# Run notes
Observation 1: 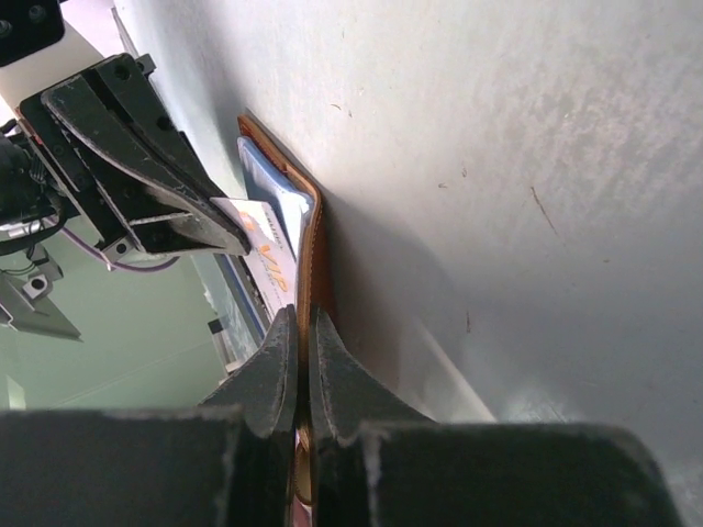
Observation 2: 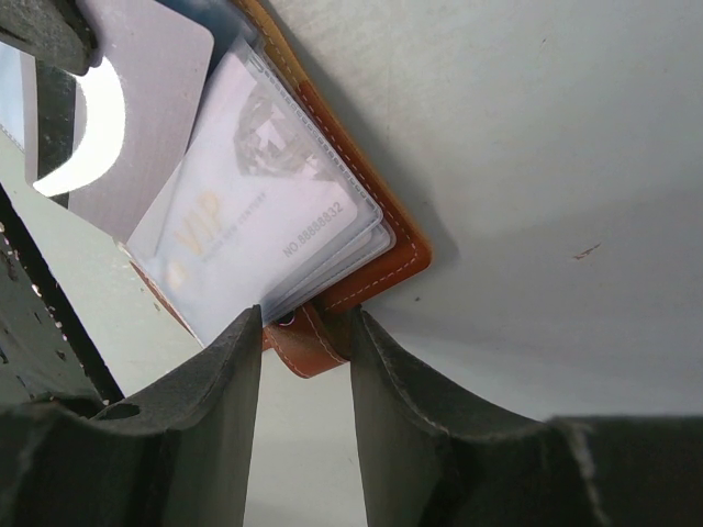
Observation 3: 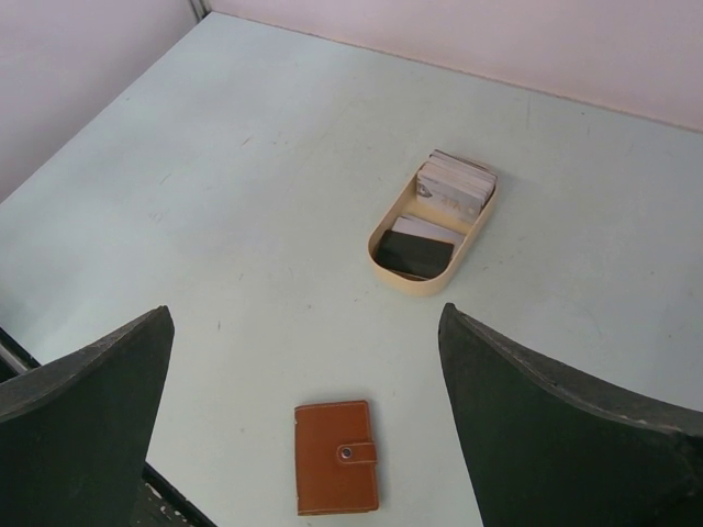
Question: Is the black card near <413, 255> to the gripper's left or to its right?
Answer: Right

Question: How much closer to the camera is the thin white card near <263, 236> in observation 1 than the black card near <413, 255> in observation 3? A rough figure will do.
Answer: 35 centimetres

